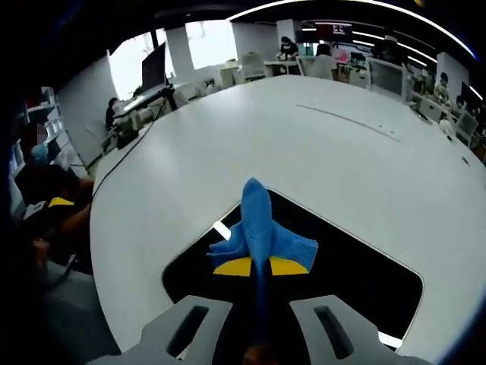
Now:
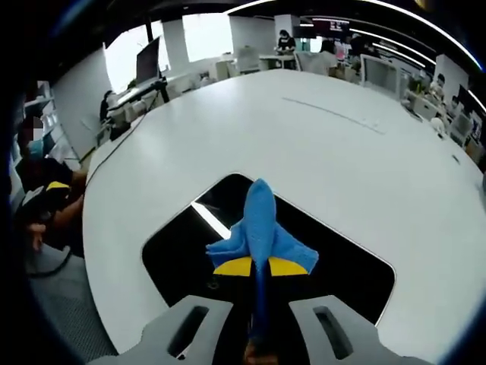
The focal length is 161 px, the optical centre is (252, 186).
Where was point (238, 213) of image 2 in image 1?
hidden
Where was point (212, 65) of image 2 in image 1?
[217, 72]
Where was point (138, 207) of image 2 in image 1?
[149, 219]
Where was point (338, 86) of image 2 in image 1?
[344, 90]
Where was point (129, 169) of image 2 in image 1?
[138, 179]
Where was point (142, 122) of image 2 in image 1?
[150, 131]
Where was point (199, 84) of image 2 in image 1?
[205, 91]
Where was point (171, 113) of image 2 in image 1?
[179, 121]
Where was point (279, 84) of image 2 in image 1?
[286, 90]
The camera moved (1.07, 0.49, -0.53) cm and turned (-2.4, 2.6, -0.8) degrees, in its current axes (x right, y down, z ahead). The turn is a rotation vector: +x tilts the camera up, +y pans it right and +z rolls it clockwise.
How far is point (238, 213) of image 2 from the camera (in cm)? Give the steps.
Match in image 1: hidden, so can't triangulate
Estimated depth ≈ 16.3 cm
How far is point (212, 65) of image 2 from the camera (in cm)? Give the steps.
Match in image 1: (217, 72)
Lens distortion: too large to triangulate
Estimated depth ≈ 358.6 cm
